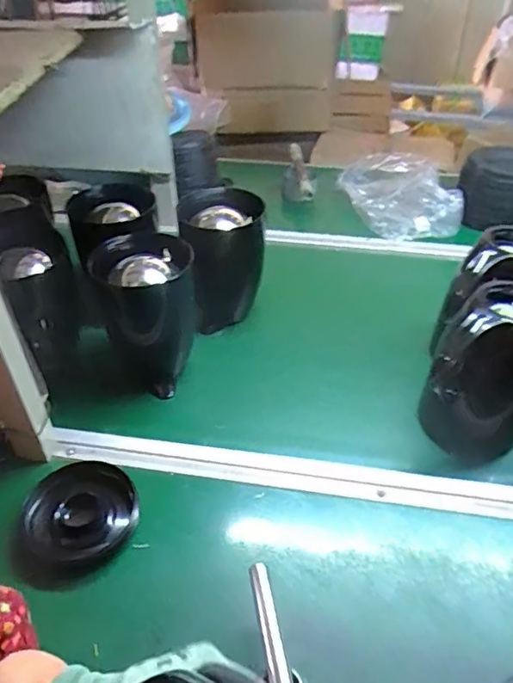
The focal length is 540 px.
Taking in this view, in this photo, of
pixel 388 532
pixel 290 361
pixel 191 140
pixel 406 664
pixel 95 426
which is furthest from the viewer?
pixel 191 140

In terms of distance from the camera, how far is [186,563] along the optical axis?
0.565 m

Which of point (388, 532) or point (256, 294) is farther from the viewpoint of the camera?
point (256, 294)

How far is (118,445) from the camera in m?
0.677

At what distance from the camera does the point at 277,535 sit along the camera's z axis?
1.940 ft

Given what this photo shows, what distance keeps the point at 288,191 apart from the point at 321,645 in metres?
0.956

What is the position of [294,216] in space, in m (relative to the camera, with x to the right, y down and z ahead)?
(0.090, -0.296, 1.272)

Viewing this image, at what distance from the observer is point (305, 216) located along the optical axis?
49.50 inches

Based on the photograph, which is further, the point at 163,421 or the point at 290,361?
the point at 290,361

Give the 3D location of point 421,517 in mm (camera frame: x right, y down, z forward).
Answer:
(187, 200, 611)

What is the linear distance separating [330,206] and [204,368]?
60.9 cm

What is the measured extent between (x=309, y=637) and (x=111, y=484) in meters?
0.272

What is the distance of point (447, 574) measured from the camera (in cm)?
56.2

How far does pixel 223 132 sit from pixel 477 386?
130.4 centimetres

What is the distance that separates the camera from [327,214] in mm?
1251

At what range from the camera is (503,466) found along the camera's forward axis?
0.672 m

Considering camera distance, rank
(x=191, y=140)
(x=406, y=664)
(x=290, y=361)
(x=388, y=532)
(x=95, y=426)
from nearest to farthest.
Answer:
(x=406, y=664)
(x=388, y=532)
(x=95, y=426)
(x=290, y=361)
(x=191, y=140)

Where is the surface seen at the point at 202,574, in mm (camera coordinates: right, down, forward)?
(-55, 239, 554)

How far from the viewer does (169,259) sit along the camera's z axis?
27.71 inches

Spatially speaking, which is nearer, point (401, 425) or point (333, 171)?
point (401, 425)

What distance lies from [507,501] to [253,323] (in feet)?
1.419

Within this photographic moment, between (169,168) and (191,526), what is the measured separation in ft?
2.412

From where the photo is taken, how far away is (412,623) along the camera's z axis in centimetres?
52.6
